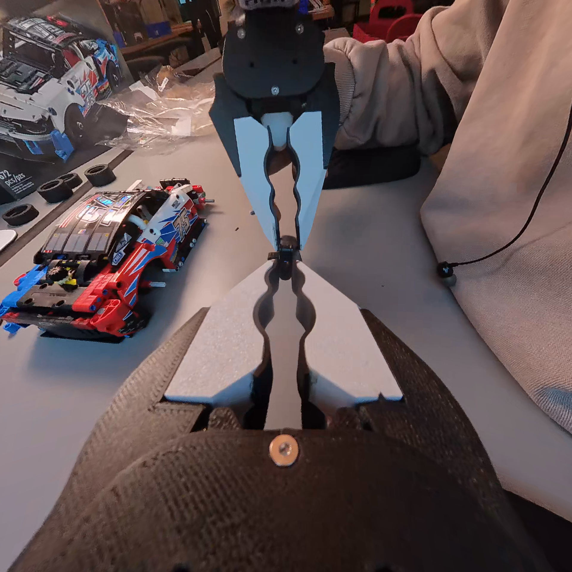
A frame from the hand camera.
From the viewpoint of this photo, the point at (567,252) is 0.139 m away.
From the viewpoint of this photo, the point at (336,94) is 0.175 m away.
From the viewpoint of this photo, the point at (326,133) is 0.179 m away.
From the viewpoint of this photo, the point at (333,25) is 2.625 m away.
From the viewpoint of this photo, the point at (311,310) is 0.096 m away.
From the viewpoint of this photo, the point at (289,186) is 0.362 m away.
